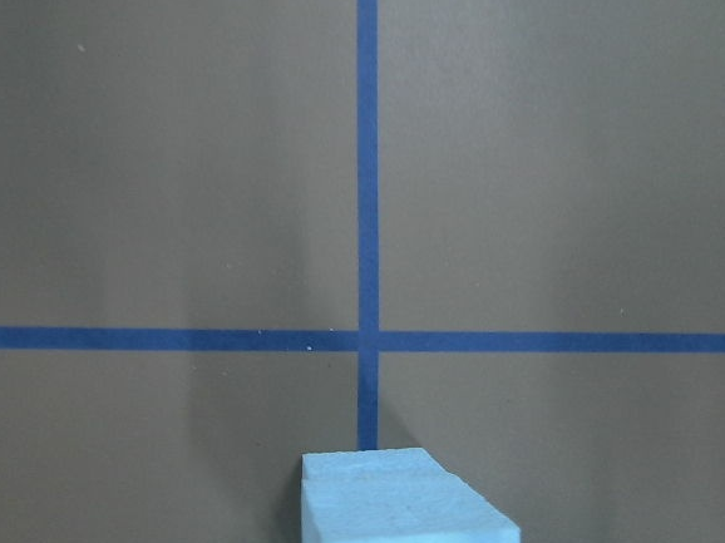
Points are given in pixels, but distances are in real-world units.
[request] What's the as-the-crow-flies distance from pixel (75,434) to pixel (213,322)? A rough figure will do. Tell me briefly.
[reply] Just about 0.08 metres.
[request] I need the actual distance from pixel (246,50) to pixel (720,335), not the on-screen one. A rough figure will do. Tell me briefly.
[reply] Roughly 0.28 metres in a straight line.
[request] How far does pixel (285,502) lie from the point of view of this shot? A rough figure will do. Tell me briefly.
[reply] Roughly 0.27 metres from the viewpoint.
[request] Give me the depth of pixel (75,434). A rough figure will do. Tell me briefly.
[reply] About 0.26 metres.
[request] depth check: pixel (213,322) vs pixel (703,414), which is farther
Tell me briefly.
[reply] Pixel (703,414) is further.
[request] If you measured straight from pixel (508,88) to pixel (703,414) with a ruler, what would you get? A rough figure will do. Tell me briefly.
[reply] ~0.20 metres
